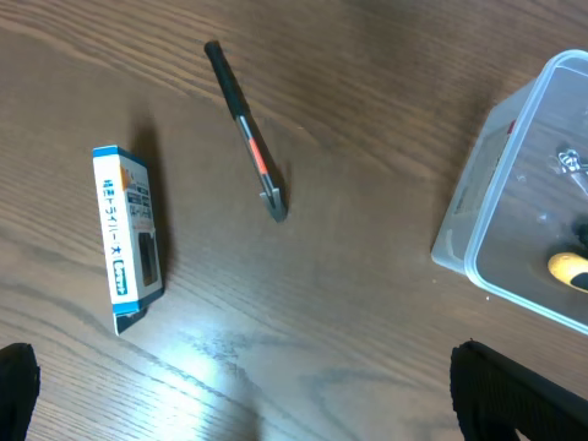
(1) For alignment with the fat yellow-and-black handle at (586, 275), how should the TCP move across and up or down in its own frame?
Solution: 286 mm to the right, 119 mm down.
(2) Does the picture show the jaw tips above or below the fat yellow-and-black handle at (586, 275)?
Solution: Below.
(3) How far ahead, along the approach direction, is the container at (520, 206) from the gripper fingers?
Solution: Around 274 mm.
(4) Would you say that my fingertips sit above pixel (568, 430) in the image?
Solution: Yes.
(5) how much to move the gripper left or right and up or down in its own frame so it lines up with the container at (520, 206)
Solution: 253 mm to the right, 81 mm down.
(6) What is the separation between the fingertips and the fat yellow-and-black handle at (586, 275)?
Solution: Around 377 mm.
